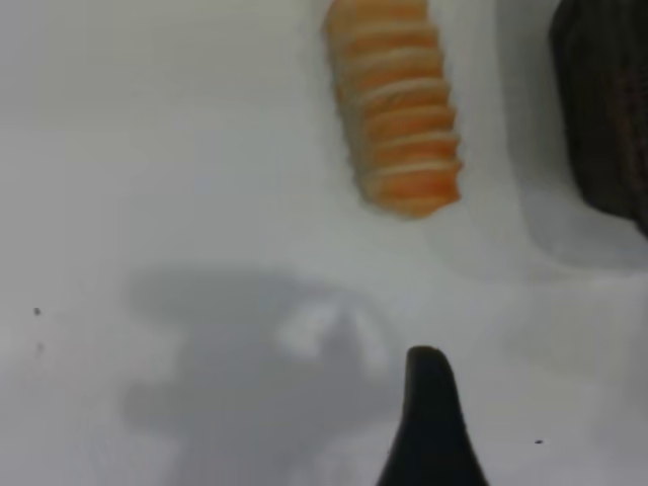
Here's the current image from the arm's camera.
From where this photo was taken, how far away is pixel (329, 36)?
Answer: 39 cm
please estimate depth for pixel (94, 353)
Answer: 35 cm
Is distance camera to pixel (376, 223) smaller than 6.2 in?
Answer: no
